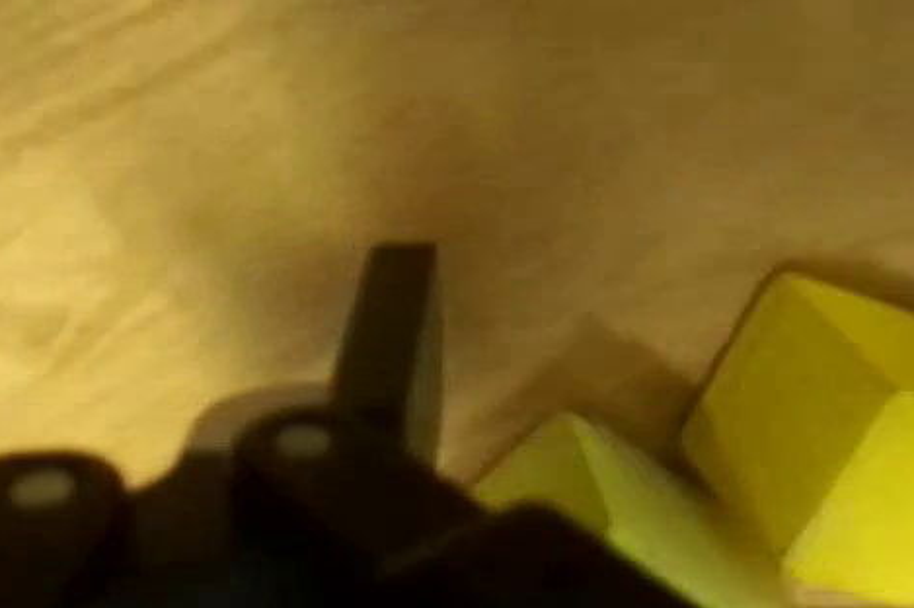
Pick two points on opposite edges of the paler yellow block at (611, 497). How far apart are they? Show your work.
Real size: about 3.5 cm
Edges: (514, 448), (783, 585)
Size in pixels = sqrt((783 - 514)^2 + (585 - 448)^2) = 302 px
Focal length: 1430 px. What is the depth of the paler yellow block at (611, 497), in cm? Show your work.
Distance = focal length * real size / size in pixels = 1430 * 3.5 / 302 = 16.6 cm
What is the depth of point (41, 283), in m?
0.159
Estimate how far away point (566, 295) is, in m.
0.163
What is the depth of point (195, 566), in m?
0.109
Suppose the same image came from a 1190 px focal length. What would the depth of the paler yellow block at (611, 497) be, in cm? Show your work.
Distance = focal length * real size / size in pixels = 1190 * 3.5 / 302 = 13.8 cm
